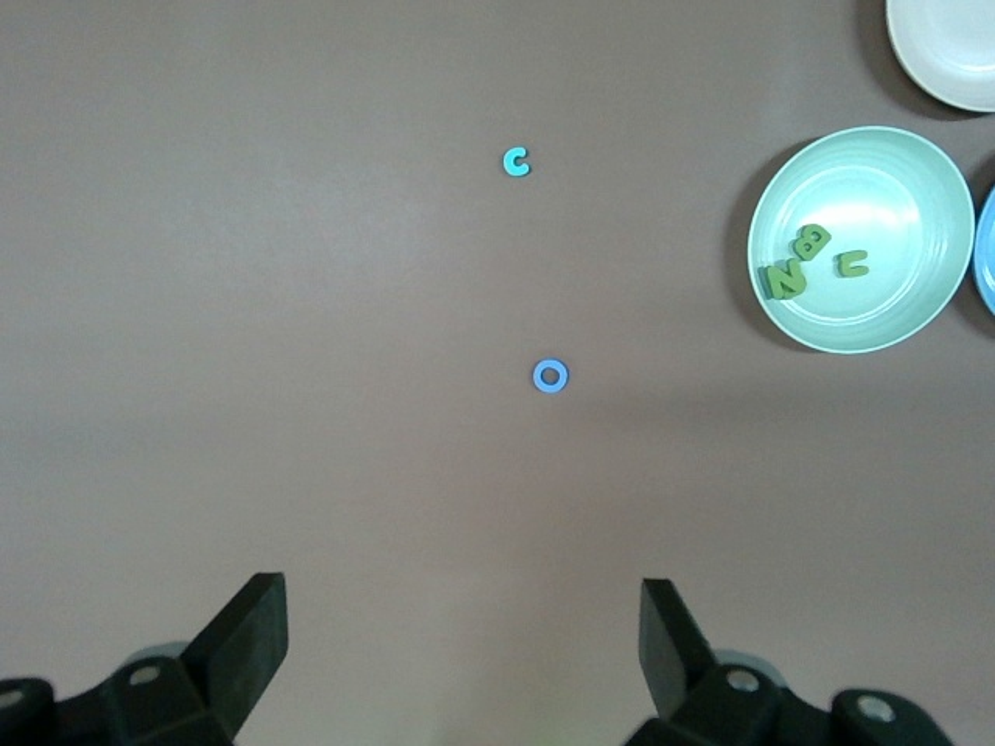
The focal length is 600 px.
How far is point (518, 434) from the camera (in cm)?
60.5
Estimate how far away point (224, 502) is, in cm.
63.1
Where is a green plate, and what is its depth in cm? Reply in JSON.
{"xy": [862, 232], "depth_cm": 54.9}
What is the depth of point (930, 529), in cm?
61.0
